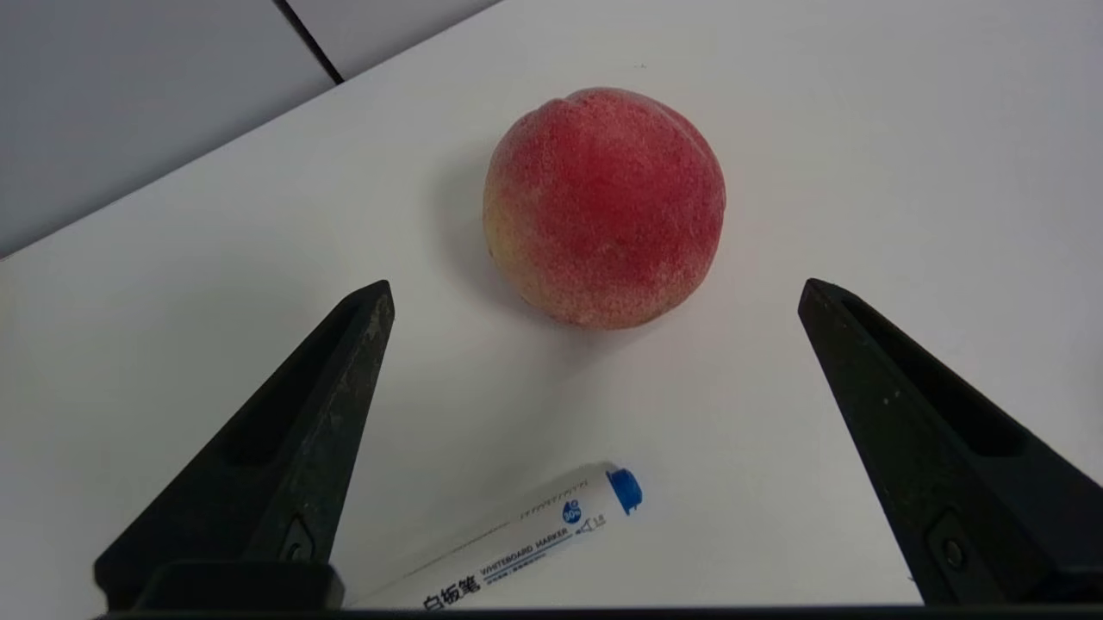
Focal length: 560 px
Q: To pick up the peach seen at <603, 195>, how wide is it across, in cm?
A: About 7.3 cm.
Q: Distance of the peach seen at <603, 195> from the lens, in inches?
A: About 5.9 in.
